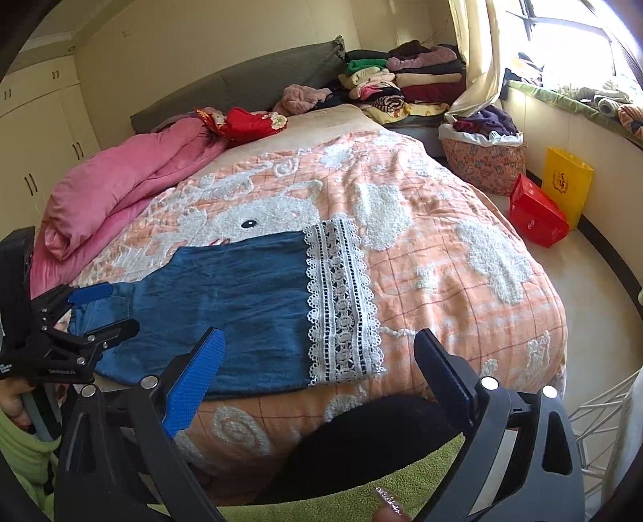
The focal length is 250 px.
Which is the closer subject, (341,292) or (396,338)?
(396,338)

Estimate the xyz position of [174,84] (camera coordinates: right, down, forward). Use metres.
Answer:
(-1.410, -1.756, 1.606)

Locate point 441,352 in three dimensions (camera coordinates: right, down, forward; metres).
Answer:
(0.049, 0.036, 0.087)

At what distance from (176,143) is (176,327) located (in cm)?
96.1

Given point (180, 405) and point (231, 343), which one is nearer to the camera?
point (180, 405)

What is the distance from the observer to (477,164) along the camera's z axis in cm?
109.6

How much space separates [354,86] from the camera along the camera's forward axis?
139.9 cm

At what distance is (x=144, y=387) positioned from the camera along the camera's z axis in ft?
0.200

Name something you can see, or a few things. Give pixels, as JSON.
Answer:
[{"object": "stiffer lace hem", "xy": [342, 305]}]

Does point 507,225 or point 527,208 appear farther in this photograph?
point 527,208

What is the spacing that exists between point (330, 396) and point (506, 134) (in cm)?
151.0

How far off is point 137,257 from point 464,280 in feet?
2.019

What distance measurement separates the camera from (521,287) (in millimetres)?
214

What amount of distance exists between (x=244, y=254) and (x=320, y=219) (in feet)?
0.422

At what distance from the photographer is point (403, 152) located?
53.5 centimetres

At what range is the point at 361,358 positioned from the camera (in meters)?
0.196

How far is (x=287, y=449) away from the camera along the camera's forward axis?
0.673 ft

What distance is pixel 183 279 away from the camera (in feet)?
1.078
